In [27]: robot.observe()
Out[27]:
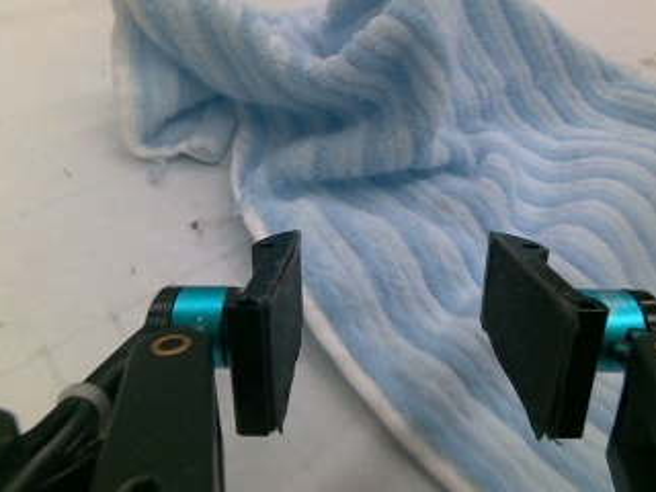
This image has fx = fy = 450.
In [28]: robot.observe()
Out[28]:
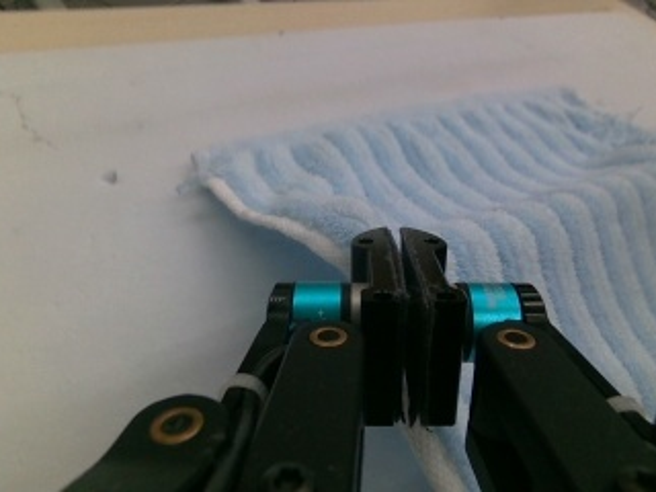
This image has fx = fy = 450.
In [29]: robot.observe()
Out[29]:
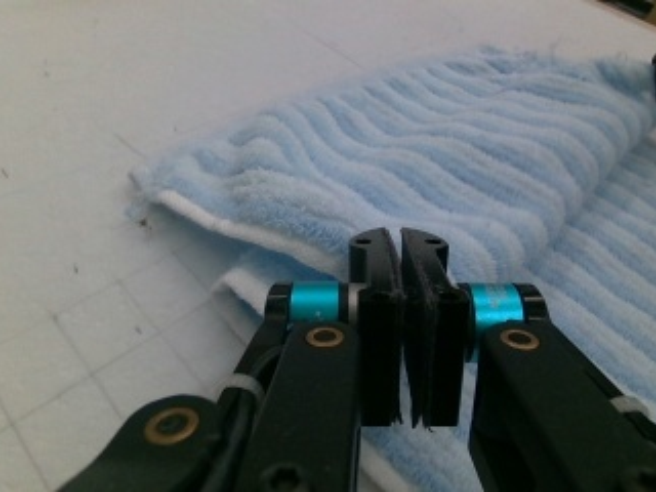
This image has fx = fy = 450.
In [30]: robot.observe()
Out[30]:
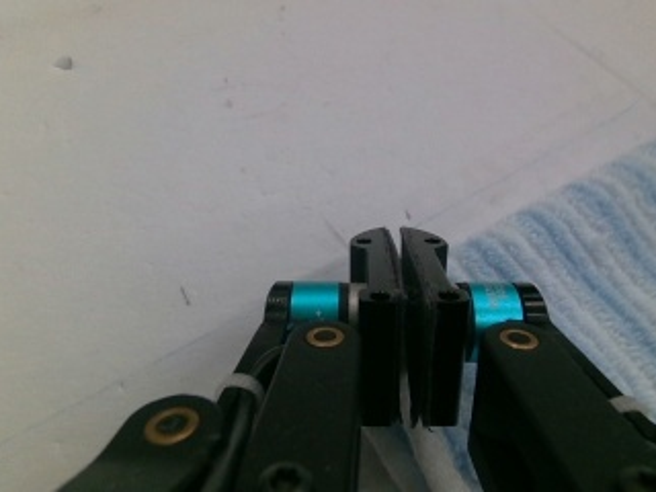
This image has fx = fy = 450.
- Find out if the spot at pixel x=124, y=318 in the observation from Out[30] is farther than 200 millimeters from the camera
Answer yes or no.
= no
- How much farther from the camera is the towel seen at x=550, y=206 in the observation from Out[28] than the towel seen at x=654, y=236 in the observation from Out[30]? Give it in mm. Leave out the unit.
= 49
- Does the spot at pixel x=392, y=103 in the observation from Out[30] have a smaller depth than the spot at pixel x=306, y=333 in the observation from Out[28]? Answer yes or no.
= no
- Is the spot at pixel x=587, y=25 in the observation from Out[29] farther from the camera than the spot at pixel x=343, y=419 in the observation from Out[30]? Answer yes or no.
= yes
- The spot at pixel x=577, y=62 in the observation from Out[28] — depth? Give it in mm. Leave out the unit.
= 338
